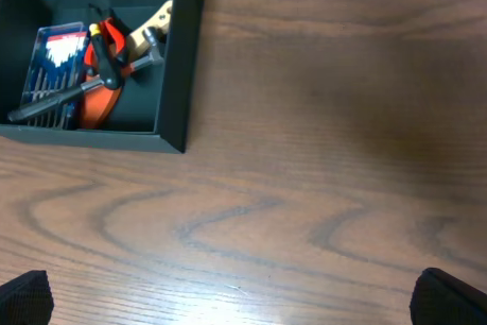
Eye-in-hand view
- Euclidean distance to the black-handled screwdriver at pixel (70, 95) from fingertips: 32.5 centimeters.
